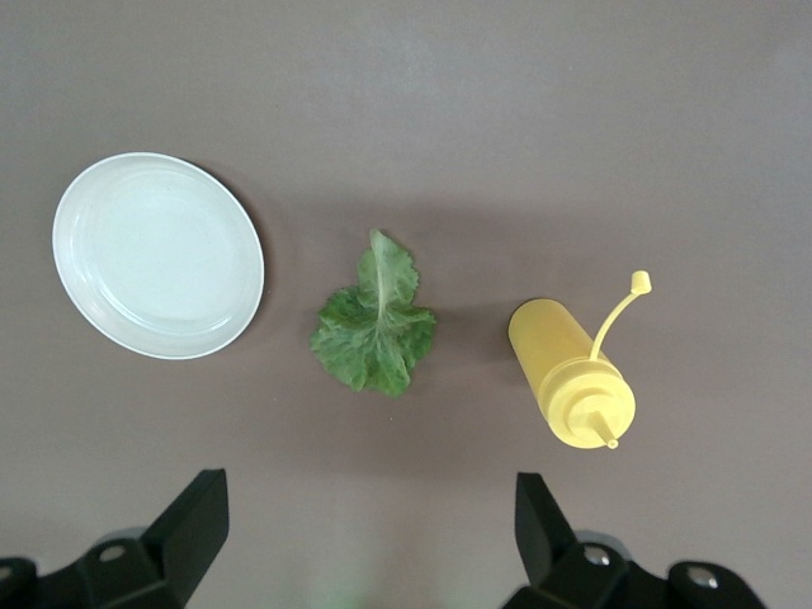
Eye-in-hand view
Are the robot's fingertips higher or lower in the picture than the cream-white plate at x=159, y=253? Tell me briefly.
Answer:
The robot's fingertips are lower in the picture.
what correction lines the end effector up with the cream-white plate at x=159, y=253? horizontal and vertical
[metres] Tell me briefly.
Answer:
Correction is 0.228 m left and 0.075 m up.
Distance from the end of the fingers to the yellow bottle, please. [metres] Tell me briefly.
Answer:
Close to 0.211 m.
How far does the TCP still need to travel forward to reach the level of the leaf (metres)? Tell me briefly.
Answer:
0.321 m along the approach axis.
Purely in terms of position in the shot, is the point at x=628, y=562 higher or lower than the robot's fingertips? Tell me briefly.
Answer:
The point at x=628, y=562 is lower in the shot.
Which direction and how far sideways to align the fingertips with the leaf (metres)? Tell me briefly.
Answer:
0.023 m left, more or less.
